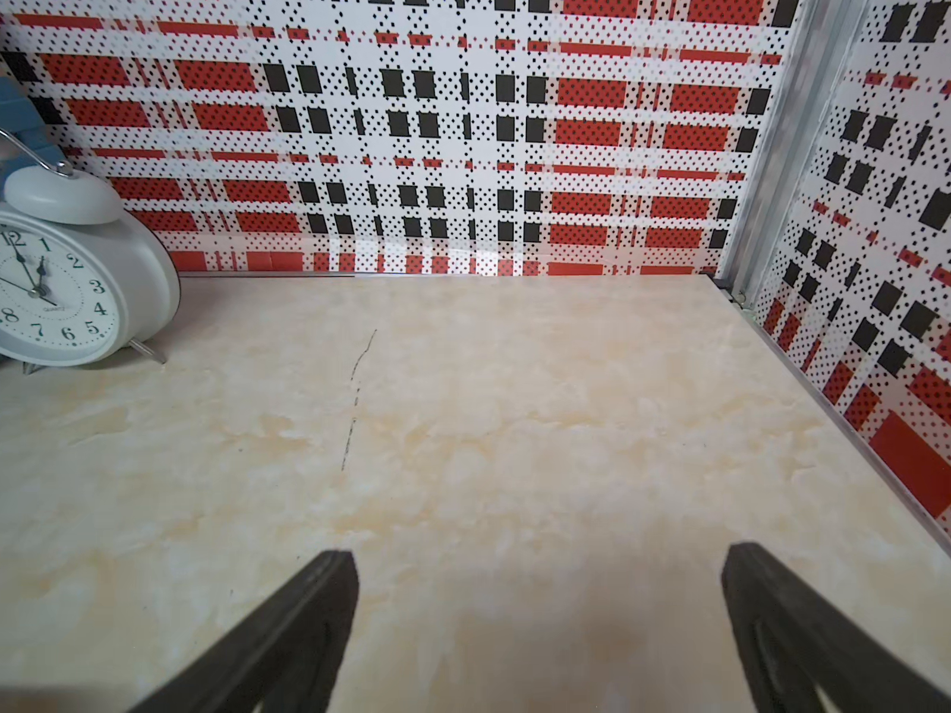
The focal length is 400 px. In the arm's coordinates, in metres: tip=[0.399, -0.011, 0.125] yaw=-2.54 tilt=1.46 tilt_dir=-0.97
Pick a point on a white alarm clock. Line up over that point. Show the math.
White alarm clock: at (69, 290)
Where the gripper would land: below the picture
Offset right in the picture ≈ -0.323 m
Offset up in the picture ≈ 0.195 m
Picture right, in the arm's axes = (cos(yaw), sin(yaw)) = (cos(-2.54), sin(-2.54)) = (-0.824, -0.566)
Picture up, in the arm's axes = (-sin(yaw), cos(yaw)) = (0.566, -0.824)
Move = offset right × picture right + offset up × picture up = -0.323 × (-0.824, -0.566) + 0.195 × (0.566, -0.824) = (0.377, 0.022) m
Goal = tip + move = (0.399, -0.011) + (0.377, 0.022) = (0.776, 0.011) m
Length of the move = √(0.377² + 0.022²) = 0.378 m
Lined up already (within 0.02 m)? 0.378 ≥ 0.02, so no
